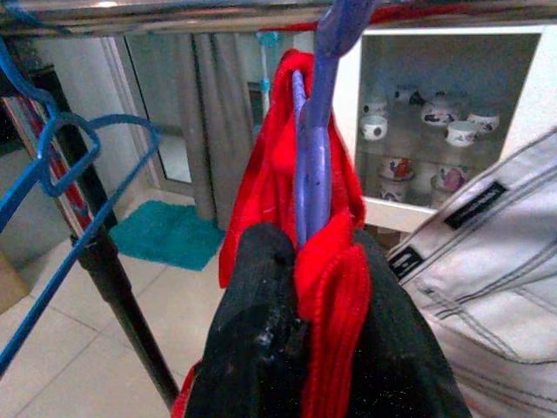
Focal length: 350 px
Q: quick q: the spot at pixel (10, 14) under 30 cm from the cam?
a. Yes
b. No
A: a
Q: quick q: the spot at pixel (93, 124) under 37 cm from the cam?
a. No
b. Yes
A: b
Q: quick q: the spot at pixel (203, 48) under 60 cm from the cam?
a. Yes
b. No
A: b
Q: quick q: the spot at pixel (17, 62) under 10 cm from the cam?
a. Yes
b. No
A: b
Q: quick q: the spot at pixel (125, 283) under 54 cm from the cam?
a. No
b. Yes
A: b
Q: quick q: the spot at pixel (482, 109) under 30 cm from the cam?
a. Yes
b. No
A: b
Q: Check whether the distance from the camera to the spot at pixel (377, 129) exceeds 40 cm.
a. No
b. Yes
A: b
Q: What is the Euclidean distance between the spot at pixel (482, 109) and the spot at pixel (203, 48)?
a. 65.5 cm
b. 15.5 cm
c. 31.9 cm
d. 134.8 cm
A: a
